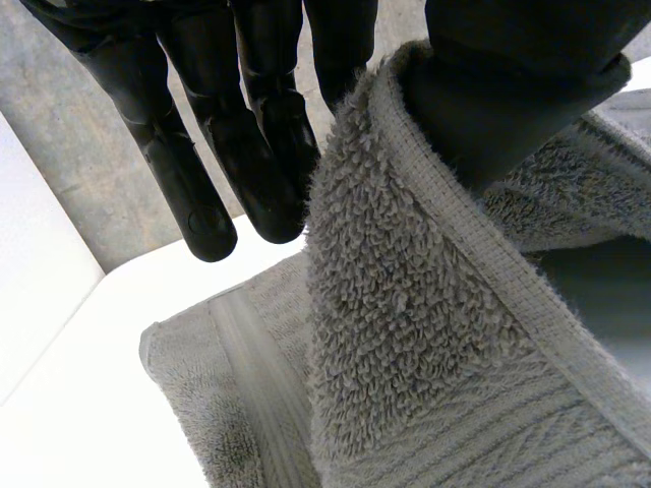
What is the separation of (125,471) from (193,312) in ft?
0.469

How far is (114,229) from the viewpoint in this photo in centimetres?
63.3

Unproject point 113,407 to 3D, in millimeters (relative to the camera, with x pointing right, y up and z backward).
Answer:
(-159, -120, -296)

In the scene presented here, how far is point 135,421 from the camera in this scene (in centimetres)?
27.3

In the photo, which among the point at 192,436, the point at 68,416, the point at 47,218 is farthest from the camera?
the point at 47,218

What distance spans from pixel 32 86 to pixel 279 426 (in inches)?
23.77

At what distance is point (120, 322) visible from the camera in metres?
0.433

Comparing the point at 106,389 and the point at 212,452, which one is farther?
the point at 106,389

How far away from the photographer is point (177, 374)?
0.867 feet

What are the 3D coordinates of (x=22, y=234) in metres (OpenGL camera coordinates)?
(-0.375, 0.016, -0.488)

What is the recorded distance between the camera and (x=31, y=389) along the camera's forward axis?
0.367m

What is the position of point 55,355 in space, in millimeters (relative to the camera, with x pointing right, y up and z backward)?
(-286, -114, -417)

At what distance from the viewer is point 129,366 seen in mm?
341

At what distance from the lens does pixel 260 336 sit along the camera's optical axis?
28.7 centimetres

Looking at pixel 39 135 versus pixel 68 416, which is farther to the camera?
pixel 39 135

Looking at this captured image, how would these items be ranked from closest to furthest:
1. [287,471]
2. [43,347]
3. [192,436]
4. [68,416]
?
[287,471] < [192,436] < [68,416] < [43,347]

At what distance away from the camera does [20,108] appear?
1.817ft

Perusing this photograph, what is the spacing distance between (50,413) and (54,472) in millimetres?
81

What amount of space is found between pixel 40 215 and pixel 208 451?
1.617 feet

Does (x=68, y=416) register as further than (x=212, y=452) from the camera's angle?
Yes

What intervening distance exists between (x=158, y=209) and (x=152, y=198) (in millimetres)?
20

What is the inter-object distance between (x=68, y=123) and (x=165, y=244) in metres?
0.222

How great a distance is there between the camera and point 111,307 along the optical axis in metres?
0.486
